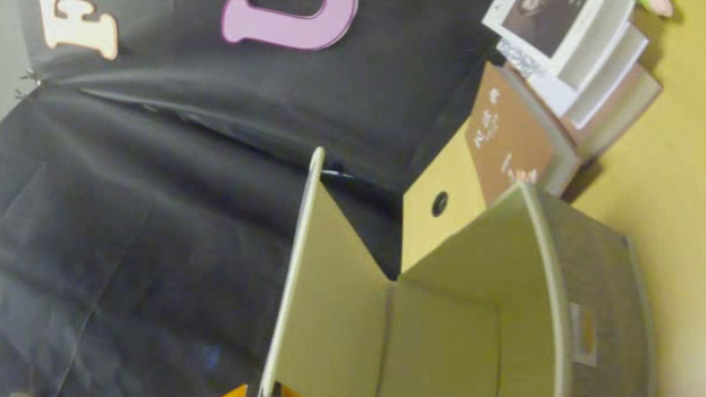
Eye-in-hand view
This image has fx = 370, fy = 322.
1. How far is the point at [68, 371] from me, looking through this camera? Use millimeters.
482
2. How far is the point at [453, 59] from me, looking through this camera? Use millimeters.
786
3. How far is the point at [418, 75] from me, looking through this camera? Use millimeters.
836
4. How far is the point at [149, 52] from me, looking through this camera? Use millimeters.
839
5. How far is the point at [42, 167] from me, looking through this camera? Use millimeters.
735
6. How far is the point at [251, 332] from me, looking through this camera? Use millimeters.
702
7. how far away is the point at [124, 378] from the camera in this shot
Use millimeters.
529
